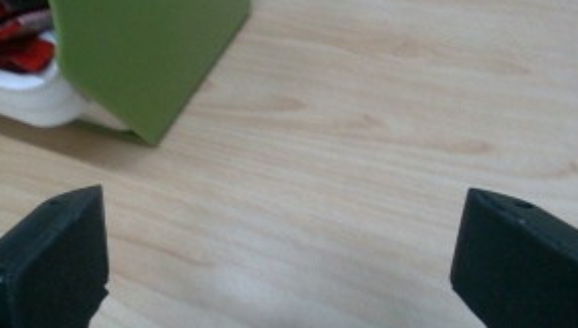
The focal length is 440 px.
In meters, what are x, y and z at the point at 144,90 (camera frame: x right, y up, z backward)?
(-0.060, 0.031, -0.179)

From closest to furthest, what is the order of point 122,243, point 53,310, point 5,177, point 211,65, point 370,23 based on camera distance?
1. point 53,310
2. point 122,243
3. point 5,177
4. point 211,65
5. point 370,23

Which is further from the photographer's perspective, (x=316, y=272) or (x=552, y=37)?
(x=552, y=37)

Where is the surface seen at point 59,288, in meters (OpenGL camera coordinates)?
(-0.039, -0.021, -0.068)

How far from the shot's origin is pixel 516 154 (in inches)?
7.76

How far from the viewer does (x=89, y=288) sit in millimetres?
79

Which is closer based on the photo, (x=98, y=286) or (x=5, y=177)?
(x=98, y=286)

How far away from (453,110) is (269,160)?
3.53 inches

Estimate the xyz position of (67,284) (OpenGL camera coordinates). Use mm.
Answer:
(-38, -21, -71)

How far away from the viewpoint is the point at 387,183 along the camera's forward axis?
0.613ft

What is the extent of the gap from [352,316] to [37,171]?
0.15 meters

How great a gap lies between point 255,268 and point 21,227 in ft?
0.33

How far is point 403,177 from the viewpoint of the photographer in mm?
189

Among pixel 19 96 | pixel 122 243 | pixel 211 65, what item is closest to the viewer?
pixel 19 96

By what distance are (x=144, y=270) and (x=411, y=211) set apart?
0.11 metres

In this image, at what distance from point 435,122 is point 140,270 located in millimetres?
145

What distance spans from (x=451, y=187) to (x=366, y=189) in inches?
1.32

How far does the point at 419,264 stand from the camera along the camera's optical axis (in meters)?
0.16

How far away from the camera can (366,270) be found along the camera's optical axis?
0.16 meters

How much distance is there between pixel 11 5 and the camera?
5.38 inches

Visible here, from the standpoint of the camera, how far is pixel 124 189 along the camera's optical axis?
0.18 meters

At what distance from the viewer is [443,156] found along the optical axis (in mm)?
196

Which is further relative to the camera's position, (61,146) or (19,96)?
(61,146)
